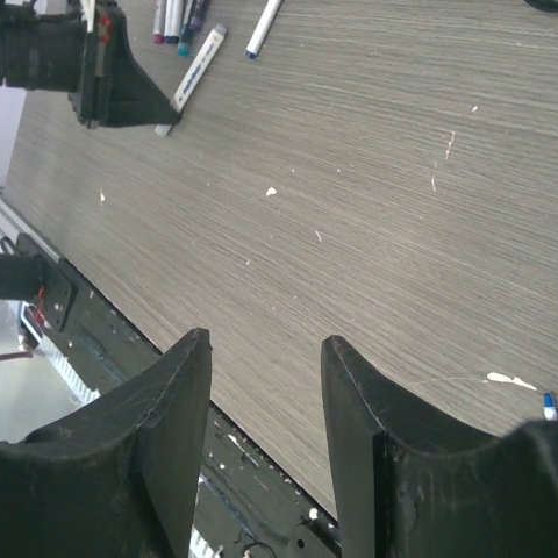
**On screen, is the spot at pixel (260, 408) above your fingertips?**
No.

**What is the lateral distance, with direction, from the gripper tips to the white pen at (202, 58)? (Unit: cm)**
6.5 centimeters left, roughly.

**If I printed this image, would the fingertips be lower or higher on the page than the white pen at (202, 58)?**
The fingertips are lower in the image.

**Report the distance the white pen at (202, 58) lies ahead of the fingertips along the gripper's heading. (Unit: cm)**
Approximately 39.7 centimeters.

